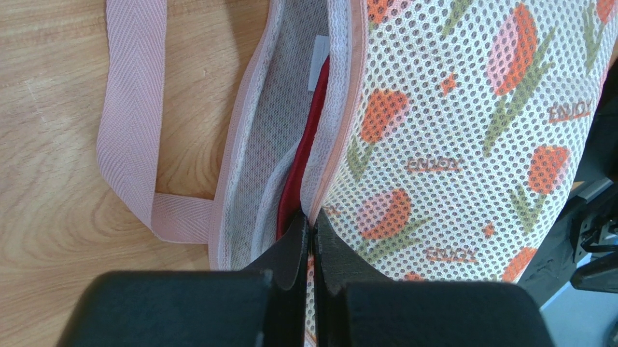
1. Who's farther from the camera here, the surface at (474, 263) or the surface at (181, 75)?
the surface at (474, 263)
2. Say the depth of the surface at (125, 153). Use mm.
roughly 118 millimeters
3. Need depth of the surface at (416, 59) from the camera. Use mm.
roughly 128 millimeters
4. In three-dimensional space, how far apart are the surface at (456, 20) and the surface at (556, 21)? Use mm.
roughly 54 millimeters
